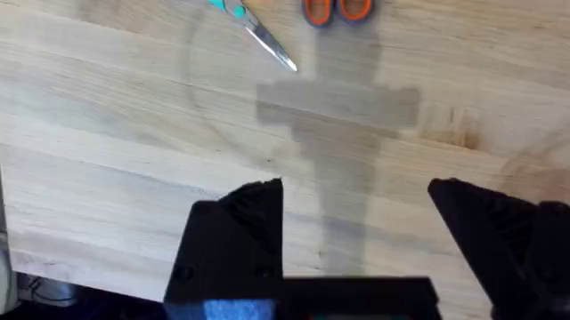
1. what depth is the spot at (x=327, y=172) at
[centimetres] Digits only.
42.9
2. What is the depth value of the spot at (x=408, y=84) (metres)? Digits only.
0.382
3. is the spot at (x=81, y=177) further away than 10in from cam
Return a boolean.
true
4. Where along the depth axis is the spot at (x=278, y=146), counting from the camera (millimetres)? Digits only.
422
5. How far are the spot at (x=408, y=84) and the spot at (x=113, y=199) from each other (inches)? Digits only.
16.9
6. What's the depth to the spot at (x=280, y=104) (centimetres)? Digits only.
40.2
